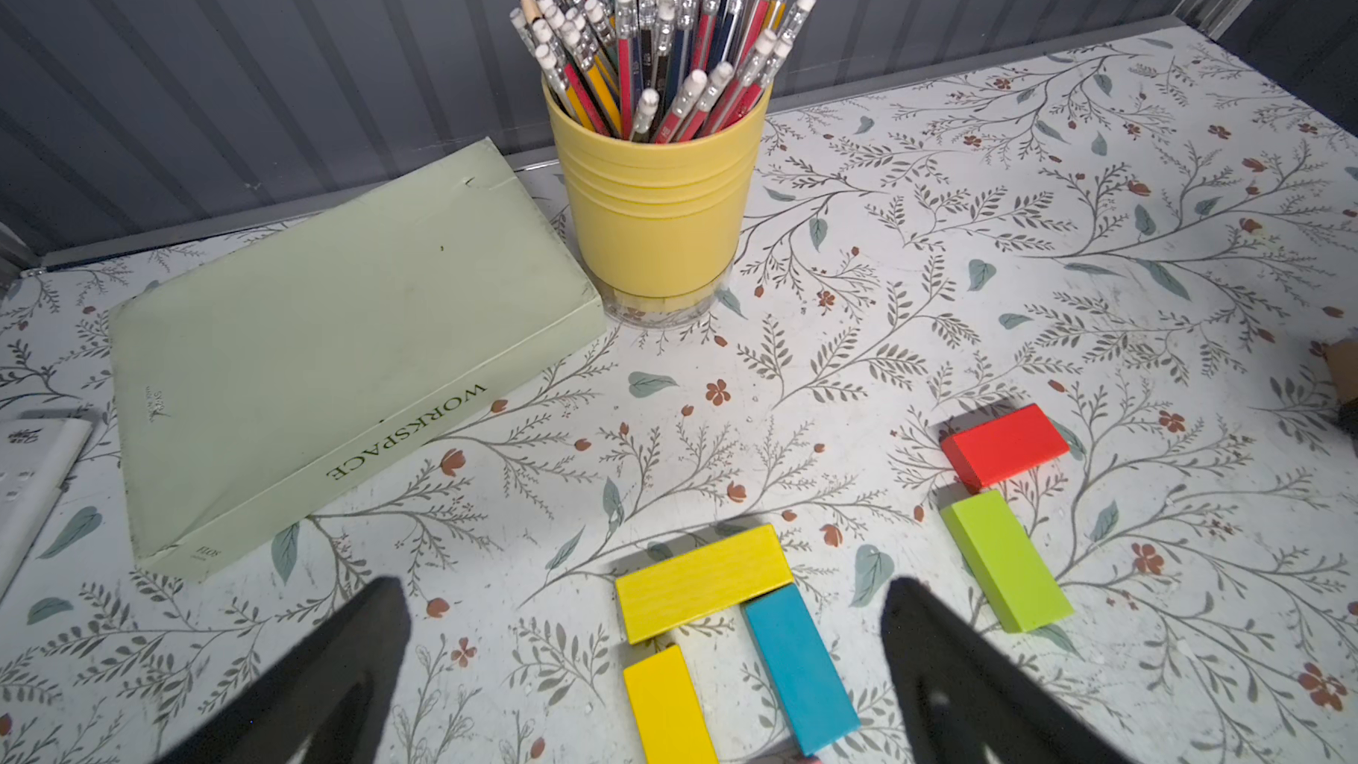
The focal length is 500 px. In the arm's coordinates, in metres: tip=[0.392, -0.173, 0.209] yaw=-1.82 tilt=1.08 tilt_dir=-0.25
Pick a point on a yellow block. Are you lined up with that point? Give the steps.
Yellow block: pixel (704, 581)
Going straight down, the gripper lands at: (646, 657)
Gap right in the picture ≈ 0.030 m
Gap up in the picture ≈ 0.030 m
Picture right, in the arm's axes = (cos(yaw), sin(yaw)) = (cos(-1.82), sin(-1.82)) = (-0.247, -0.969)
Picture up, in the arm's axes = (-sin(yaw), cos(yaw)) = (0.969, -0.247)
Move = gap right × picture right + gap up × picture up = 0.030 × (-0.247, -0.969) + 0.030 × (0.969, -0.247) = (0.022, -0.036) m
Target = tip + move = (0.392, -0.173) + (0.022, -0.036) = (0.414, -0.209) m
Distance to move = √(0.022² + (-0.036)²) = 0.042 m
Lined up (within 0.02 m)? 0.042 ≥ 0.02, so no
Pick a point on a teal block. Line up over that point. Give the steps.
Teal block: pixel (799, 669)
Going straight down, the gripper lands at: (646, 657)
Gap right in the picture ≈ 0.073 m
Gap up in the picture ≈ -0.005 m
Picture right, in the arm's axes = (cos(yaw), sin(yaw)) = (cos(-1.82), sin(-1.82)) = (-0.247, -0.969)
Picture up, in the arm's axes = (-sin(yaw), cos(yaw)) = (0.969, -0.247)
Move = gap right × picture right + gap up × picture up = 0.073 × (-0.247, -0.969) + (-0.005) × (0.969, -0.247) = (-0.023, -0.070) m
Target = tip + move = (0.392, -0.173) + (-0.023, -0.070) = (0.369, -0.243) m
Distance to move = √((-0.023)² + (-0.070)²) = 0.074 m
Lined up already (within 0.02 m)? 0.074 ≥ 0.02, so no
